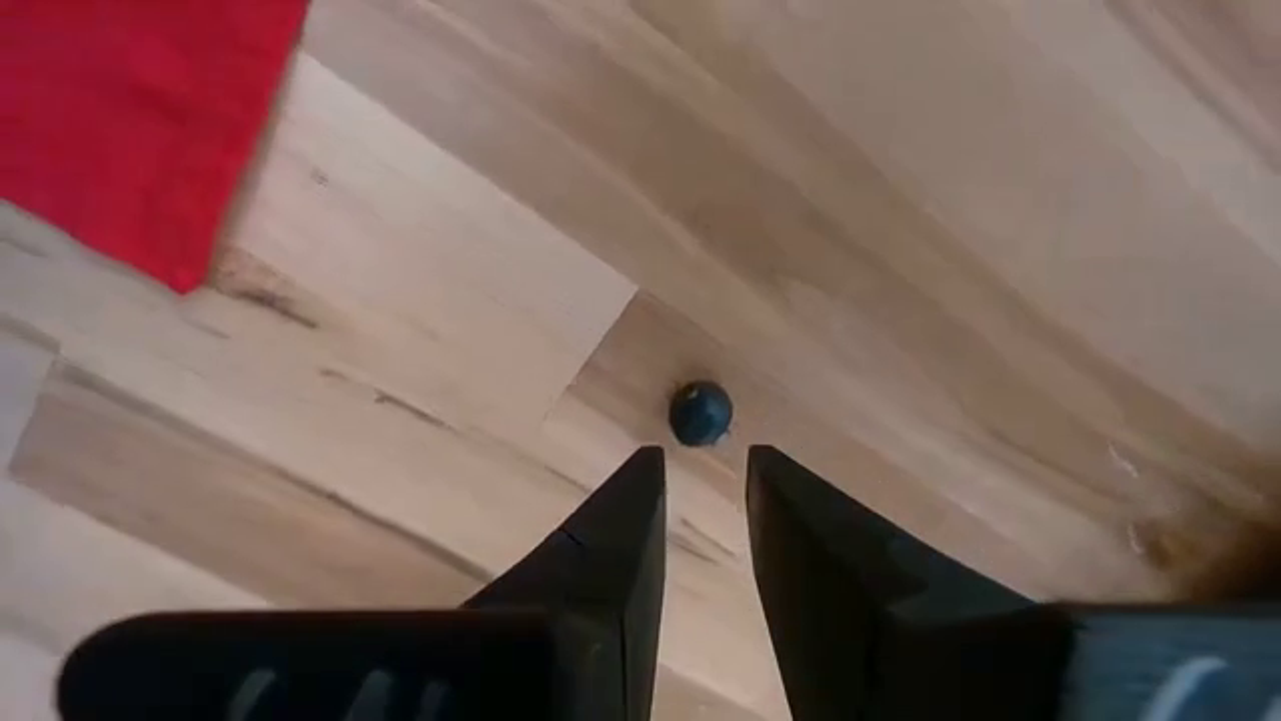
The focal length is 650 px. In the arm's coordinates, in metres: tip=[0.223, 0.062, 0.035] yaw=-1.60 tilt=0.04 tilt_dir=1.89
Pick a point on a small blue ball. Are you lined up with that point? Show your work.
Small blue ball: pixel (699, 413)
Where the gripper would land: (705, 363)
Offset right in the image: about -0.001 m
Offset up in the image: about -0.008 m
Image right, in the arm's axes = (cos(yaw), sin(yaw)) = (cos(-1.60), sin(-1.60)) = (-0.029, -1.000)
Image up, in the arm's axes = (-sin(yaw), cos(yaw)) = (1.000, -0.029)
Move = offset right * image right + offset up * image up = -0.001 * (-0.029, -1.000) + (-0.008) * (1.000, -0.029) = (-0.008, 0.001) m
Target = tip + move = (0.223, 0.062) + (-0.008, 0.001) = (0.215, 0.063) m
Distance to move = sqrt((-0.008)^2 + 0.001^2) = 0.008 m
Lined up (within 0.02 m)? 0.008 < 0.02, so yes
